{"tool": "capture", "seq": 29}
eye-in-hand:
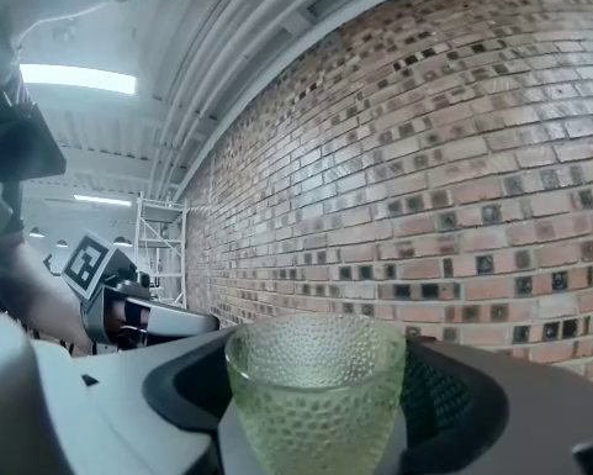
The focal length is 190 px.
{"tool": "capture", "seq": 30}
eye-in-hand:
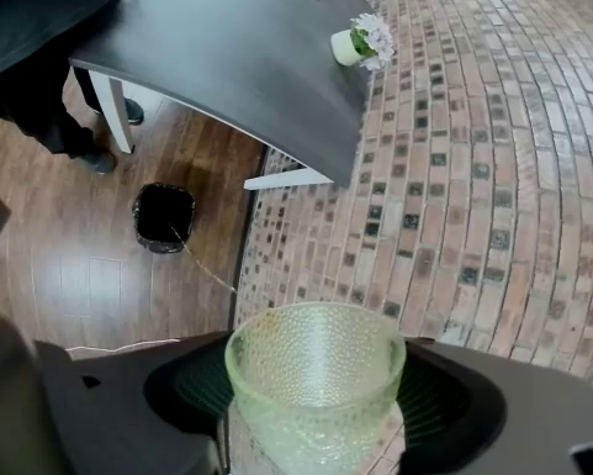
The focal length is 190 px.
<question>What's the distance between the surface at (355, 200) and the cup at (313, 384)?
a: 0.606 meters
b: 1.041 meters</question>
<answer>a: 0.606 meters</answer>
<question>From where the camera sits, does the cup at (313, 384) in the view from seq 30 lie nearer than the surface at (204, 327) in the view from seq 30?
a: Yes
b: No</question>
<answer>a: Yes</answer>
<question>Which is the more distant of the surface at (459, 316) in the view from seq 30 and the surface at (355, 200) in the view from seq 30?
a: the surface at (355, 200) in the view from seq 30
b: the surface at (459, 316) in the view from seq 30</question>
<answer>a: the surface at (355, 200) in the view from seq 30</answer>
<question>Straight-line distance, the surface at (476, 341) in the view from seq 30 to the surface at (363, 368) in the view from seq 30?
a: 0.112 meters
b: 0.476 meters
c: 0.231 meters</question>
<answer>b: 0.476 meters</answer>
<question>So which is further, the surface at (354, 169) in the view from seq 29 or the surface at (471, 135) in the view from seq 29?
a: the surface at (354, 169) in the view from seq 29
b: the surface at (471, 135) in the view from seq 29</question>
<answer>a: the surface at (354, 169) in the view from seq 29</answer>
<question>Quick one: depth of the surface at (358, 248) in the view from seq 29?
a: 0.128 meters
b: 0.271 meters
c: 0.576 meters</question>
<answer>c: 0.576 meters</answer>
